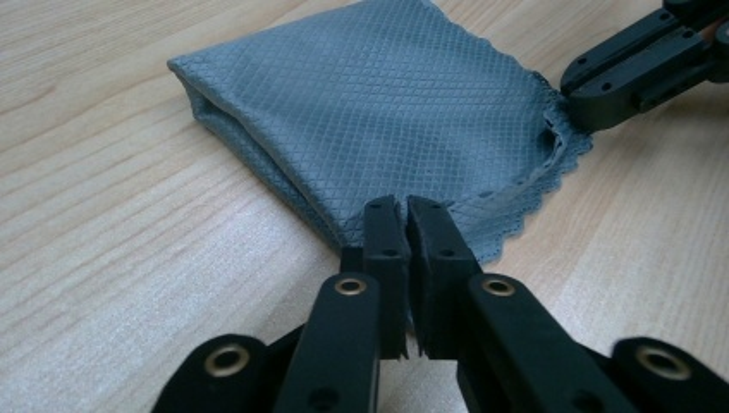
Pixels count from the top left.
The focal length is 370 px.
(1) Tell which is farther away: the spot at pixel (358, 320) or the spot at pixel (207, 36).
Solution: spot at pixel (207, 36)
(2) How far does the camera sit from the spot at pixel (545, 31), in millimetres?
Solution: 195
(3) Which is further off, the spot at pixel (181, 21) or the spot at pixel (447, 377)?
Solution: spot at pixel (181, 21)
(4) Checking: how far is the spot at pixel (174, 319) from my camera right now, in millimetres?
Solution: 99
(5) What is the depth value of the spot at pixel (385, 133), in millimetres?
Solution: 123
